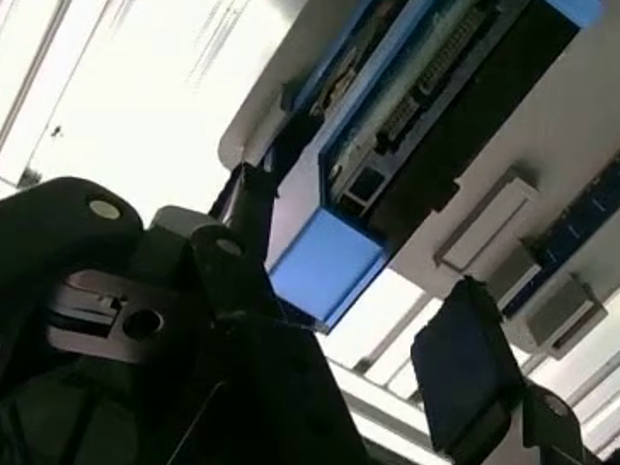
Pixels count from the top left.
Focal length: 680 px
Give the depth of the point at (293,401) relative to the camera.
8 centimeters

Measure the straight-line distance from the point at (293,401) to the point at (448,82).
10 centimeters

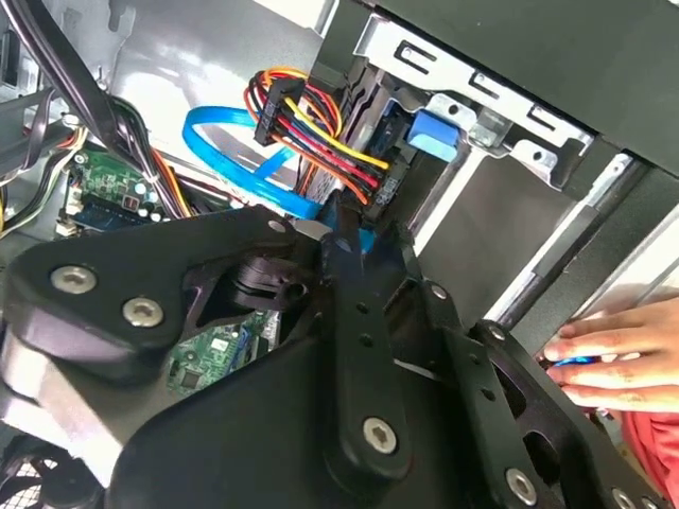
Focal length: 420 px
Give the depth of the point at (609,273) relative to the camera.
15 centimeters

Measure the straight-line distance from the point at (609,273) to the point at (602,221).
2 centimeters

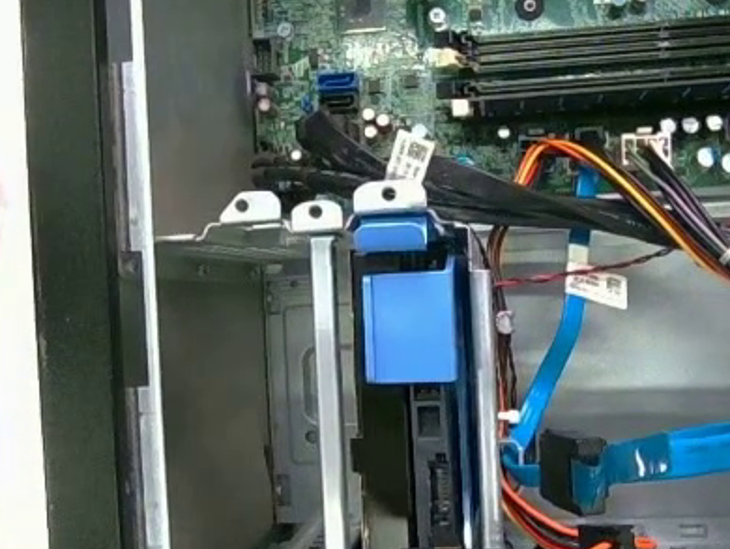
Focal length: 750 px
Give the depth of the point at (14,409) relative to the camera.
37 centimeters

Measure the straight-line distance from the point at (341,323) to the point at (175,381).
7 centimeters

